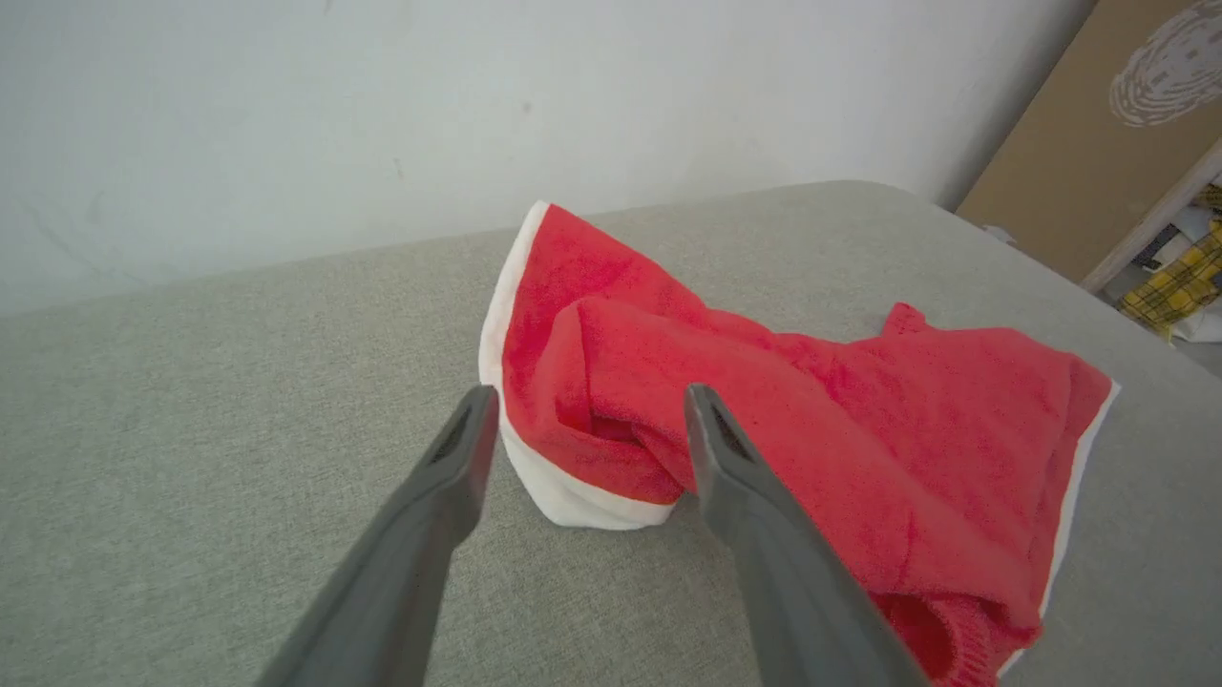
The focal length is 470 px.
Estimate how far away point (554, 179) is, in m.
0.502
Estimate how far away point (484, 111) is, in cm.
42.1
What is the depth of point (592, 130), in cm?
48.2
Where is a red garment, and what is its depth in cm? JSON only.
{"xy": [922, 427], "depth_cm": 22.1}
